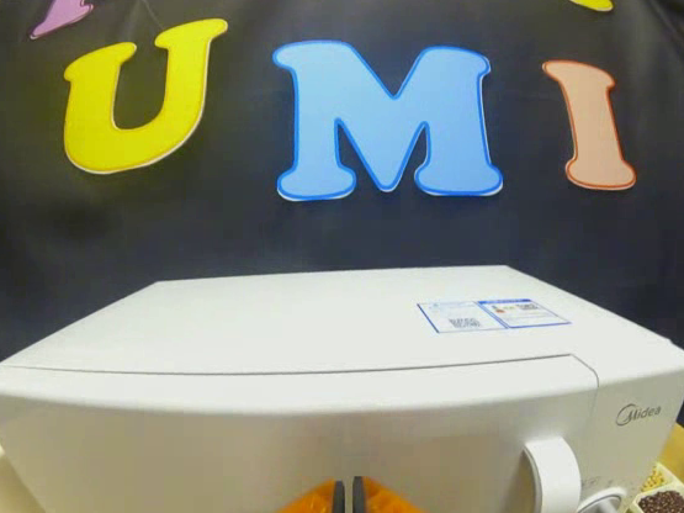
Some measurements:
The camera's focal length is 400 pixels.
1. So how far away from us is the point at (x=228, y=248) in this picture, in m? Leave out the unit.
0.596
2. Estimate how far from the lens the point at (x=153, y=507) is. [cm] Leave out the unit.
14.4
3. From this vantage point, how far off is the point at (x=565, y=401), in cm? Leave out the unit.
13.2
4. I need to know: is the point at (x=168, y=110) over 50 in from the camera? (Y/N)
N.
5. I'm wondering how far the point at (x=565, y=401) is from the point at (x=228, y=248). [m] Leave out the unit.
0.538
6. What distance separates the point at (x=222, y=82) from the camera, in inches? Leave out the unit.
22.4
